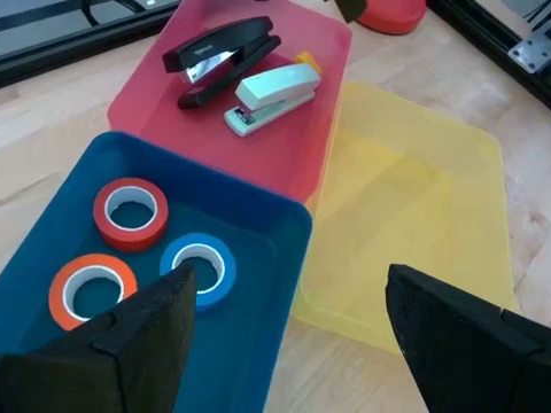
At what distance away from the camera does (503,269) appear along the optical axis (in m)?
0.34

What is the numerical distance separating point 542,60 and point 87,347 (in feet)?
2.48

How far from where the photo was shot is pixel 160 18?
1.405ft

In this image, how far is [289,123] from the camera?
0.43 metres

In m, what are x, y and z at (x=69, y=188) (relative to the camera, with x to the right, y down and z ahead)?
(-0.153, -0.013, 0.266)

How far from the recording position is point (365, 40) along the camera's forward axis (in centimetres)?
55.4

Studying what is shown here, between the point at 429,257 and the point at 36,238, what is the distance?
365mm

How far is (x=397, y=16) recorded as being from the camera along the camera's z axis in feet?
1.85

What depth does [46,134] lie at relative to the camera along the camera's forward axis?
34.3 centimetres

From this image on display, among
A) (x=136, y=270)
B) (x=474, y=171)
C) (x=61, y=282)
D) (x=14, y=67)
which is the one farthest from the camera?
(x=474, y=171)

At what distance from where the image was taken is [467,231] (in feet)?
1.34

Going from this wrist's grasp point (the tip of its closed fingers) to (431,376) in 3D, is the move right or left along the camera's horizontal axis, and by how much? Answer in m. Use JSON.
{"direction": "right", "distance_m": 0.031}

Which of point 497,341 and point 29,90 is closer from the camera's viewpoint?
point 497,341

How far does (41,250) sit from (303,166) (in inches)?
10.14

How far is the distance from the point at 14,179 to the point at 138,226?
0.388ft

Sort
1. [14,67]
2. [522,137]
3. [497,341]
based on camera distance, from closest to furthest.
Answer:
[497,341], [14,67], [522,137]

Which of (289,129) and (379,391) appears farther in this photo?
(289,129)

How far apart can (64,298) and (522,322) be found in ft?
0.91

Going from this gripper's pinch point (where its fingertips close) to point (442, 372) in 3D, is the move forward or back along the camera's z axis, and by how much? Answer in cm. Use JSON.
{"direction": "back", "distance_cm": 2.9}

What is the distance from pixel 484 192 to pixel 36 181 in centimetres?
44.3

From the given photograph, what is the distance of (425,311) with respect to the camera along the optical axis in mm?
87

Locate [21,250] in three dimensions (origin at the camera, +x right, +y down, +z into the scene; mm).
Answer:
(-168, 29, 234)

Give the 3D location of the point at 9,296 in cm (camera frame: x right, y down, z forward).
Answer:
(-17.7, 6.0, 23.5)

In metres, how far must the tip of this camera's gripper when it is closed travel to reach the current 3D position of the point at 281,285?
0.21

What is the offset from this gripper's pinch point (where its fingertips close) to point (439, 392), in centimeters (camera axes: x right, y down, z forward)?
(3.2, 2.1, -2.7)

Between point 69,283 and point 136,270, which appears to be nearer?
point 69,283

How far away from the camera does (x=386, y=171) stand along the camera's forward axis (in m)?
0.44
